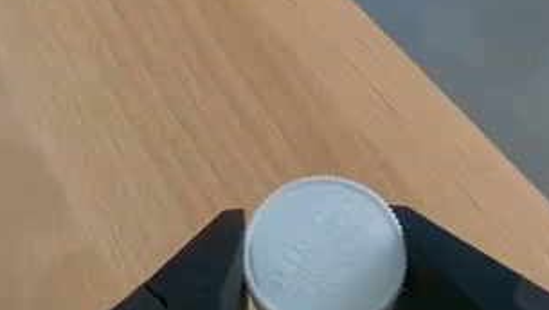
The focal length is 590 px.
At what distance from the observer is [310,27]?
0.629 ft

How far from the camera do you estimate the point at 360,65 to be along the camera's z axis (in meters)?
0.19

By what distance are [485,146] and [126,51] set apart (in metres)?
0.11

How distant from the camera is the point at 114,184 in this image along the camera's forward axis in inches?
6.29

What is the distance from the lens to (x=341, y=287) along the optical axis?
86 mm

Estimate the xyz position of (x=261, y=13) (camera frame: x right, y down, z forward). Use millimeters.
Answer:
(-4, -48, 194)

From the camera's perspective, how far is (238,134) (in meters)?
0.17

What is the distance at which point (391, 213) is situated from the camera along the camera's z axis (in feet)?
0.31

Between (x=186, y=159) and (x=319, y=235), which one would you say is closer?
(x=319, y=235)

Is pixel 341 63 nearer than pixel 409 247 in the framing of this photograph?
No

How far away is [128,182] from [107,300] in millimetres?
32

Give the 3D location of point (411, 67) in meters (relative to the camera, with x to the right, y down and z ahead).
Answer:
(0.044, -0.028, 0.187)

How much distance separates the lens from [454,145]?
174mm

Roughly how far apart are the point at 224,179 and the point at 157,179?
18 millimetres

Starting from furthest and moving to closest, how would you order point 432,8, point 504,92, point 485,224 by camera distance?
point 432,8 → point 504,92 → point 485,224

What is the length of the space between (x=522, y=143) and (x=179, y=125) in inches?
53.25

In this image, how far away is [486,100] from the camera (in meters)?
1.43

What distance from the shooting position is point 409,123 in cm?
17.7

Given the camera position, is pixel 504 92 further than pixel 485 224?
Yes

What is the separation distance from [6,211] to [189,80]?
6.4cm

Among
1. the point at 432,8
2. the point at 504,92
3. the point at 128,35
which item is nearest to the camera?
the point at 128,35

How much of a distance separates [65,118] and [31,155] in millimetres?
15

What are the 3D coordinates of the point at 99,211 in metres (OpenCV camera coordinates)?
(-0.047, 0.015, 0.156)
